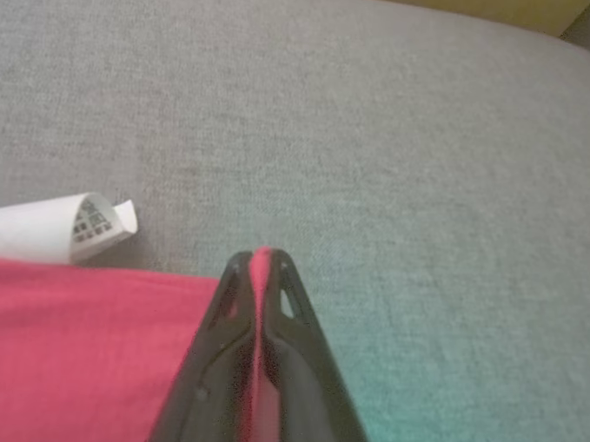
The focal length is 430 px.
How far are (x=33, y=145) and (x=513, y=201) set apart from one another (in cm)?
17.4

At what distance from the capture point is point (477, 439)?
0.122 meters

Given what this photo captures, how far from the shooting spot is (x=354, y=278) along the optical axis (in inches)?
5.34

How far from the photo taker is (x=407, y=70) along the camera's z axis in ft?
0.678

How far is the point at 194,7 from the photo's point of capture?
193 mm

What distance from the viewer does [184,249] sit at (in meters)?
0.124

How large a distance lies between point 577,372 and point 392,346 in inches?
2.57

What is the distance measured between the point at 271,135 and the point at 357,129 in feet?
0.120

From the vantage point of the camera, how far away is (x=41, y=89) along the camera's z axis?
14.0 centimetres

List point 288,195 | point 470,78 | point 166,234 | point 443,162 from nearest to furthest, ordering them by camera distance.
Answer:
1. point 166,234
2. point 288,195
3. point 443,162
4. point 470,78

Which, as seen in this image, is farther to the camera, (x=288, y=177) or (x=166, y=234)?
(x=288, y=177)

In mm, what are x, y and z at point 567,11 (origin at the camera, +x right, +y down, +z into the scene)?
(224, -173, 370)

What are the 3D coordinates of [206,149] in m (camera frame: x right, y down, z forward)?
(-0.031, -0.024, 0.145)

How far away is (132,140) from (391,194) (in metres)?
0.092

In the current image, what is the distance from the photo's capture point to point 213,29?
0.185 meters

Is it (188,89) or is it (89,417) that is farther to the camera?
(188,89)

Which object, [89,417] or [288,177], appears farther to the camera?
[288,177]

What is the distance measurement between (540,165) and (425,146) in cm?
5.5

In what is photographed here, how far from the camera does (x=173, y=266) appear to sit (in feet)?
0.394

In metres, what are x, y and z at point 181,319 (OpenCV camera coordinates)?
(-0.030, 0.026, 0.112)

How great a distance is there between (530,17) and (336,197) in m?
0.323

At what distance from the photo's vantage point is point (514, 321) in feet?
0.477

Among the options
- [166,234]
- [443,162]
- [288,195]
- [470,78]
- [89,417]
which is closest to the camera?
[89,417]
